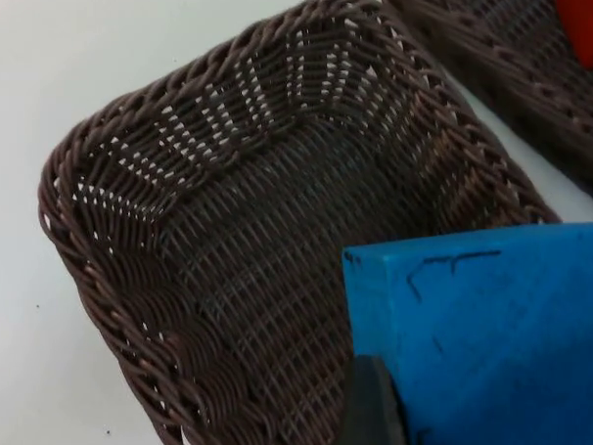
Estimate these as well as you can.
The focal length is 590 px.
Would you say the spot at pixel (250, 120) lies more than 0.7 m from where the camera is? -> No.
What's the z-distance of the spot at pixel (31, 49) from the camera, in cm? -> About 35.8 cm from the camera.
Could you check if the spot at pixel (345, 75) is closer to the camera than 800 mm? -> Yes.
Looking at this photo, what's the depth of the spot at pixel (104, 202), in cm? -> I'd say 28.6 cm.
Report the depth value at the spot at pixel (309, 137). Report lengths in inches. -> Depth: 12.9 in.
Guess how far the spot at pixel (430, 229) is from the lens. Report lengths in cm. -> Maybe 31.4 cm.
